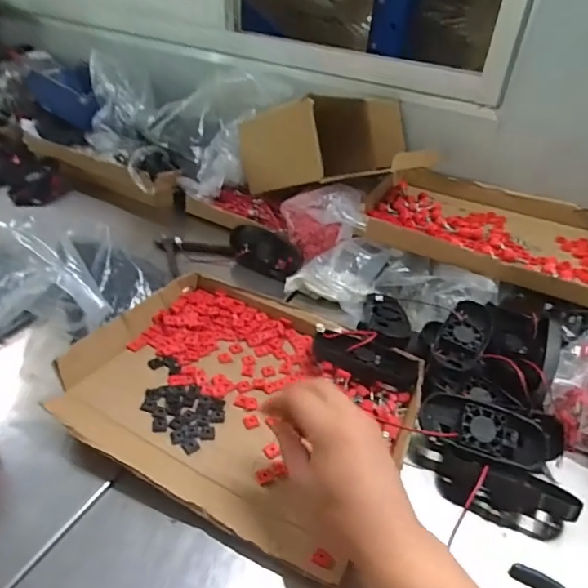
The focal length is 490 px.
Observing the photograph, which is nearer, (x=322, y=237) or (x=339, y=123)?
(x=322, y=237)

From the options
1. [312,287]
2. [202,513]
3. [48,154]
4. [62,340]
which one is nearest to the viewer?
[202,513]

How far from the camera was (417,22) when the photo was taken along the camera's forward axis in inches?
47.33

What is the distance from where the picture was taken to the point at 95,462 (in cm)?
43.2

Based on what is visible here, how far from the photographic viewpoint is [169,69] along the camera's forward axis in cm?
102.6

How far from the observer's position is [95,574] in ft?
1.214

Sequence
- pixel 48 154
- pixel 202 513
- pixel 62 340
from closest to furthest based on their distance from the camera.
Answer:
pixel 202 513
pixel 62 340
pixel 48 154

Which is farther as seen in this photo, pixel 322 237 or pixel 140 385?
pixel 322 237

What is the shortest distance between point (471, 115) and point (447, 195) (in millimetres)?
125

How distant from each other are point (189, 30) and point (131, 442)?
1177mm

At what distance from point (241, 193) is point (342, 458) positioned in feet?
1.976

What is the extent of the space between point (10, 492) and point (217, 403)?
0.195m

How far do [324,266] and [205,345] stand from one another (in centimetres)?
18.9

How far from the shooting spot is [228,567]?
375 millimetres

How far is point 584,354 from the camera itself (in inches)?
20.09

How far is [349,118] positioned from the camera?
81.1 centimetres

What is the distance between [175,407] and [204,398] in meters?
0.030

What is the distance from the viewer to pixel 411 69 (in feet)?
2.506

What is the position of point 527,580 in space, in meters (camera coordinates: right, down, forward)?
(0.185, 0.227, 0.386)

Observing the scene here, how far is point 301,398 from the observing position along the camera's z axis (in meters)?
0.366

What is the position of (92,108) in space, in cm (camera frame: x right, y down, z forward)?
(-38.6, -35.6, 93.6)

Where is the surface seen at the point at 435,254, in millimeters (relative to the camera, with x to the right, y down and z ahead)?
(181, -50, 621)

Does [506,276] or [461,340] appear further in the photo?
[506,276]
